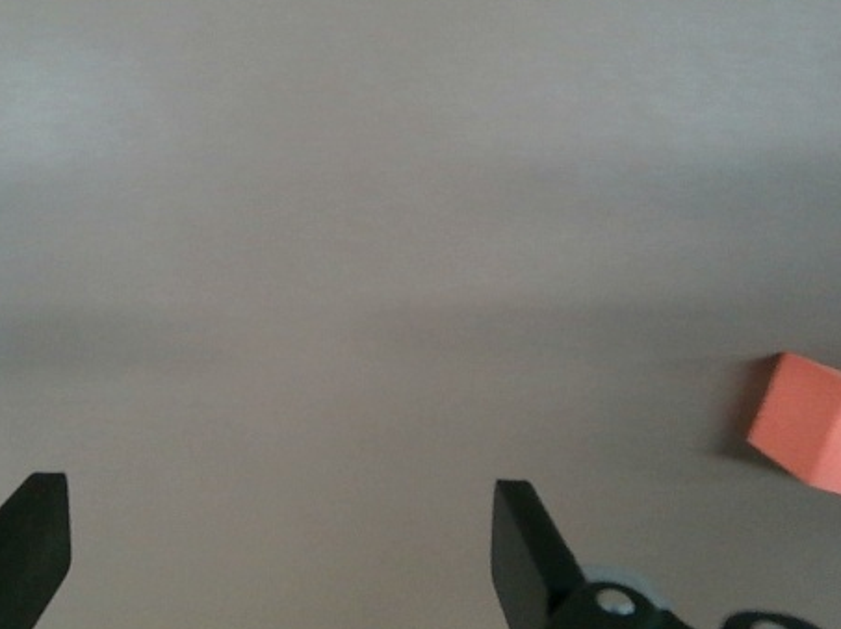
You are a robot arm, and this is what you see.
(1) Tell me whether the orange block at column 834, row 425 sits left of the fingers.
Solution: no
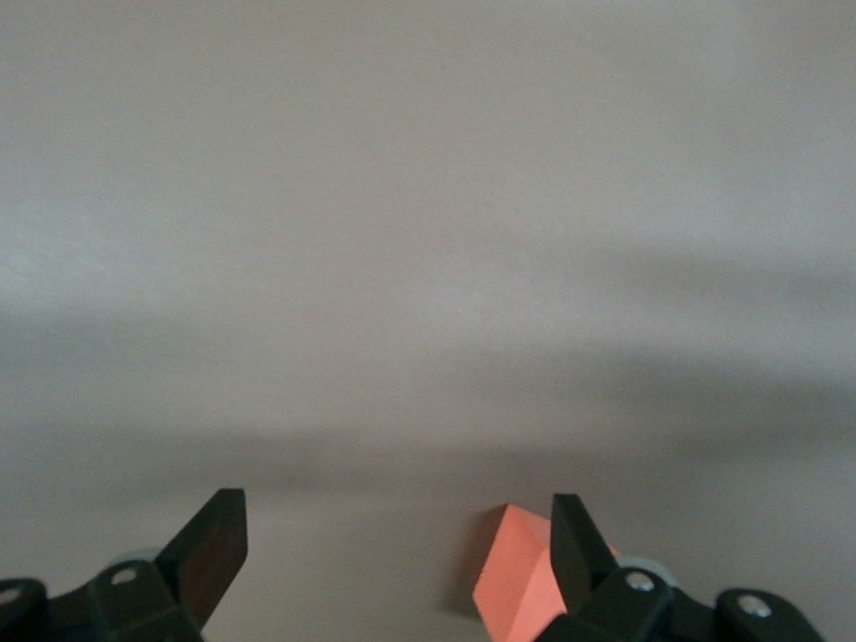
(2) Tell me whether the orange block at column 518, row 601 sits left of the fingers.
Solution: no
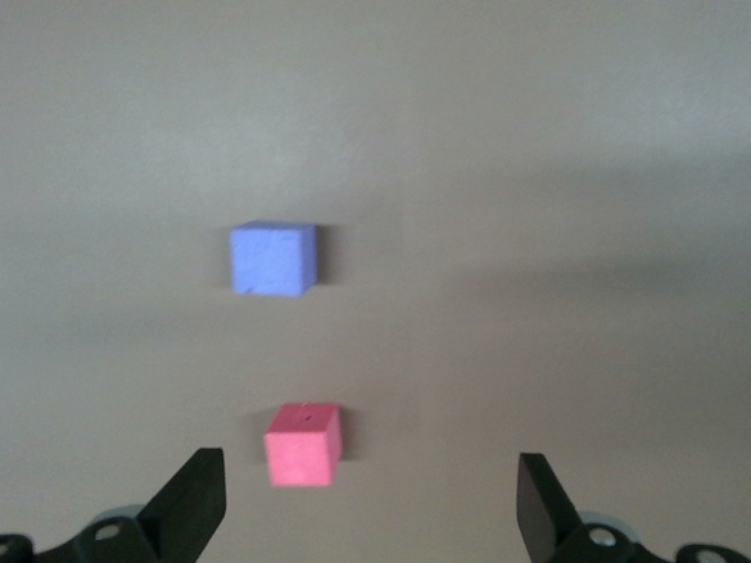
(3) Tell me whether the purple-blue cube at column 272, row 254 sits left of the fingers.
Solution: yes
